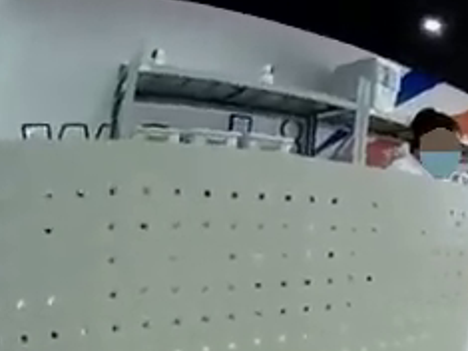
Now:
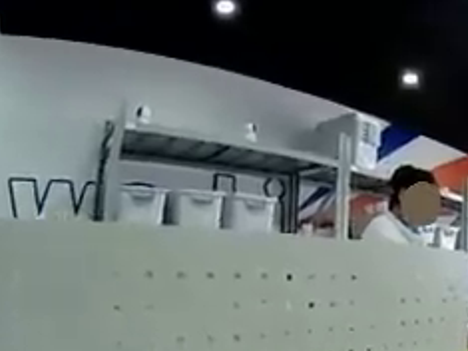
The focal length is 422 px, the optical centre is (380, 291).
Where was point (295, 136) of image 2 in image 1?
[313, 79]
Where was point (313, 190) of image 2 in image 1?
[331, 133]
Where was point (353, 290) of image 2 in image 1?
[355, 215]
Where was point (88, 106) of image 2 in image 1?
[102, 52]
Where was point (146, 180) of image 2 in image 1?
[161, 121]
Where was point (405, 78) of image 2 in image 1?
[427, 25]
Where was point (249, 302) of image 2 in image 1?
[246, 221]
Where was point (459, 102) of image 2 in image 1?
out of view
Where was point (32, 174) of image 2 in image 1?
[45, 120]
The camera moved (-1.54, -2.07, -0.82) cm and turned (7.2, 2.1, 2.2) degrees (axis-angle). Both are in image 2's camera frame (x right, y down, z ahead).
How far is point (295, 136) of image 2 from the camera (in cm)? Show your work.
In image 1: (313, 79)
Lens distortion: too large to triangulate
Estimated depth ≈ 319.7 cm
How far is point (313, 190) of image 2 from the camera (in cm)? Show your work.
In image 1: (331, 133)
Lens distortion: too large to triangulate
Estimated depth ≈ 331.9 cm
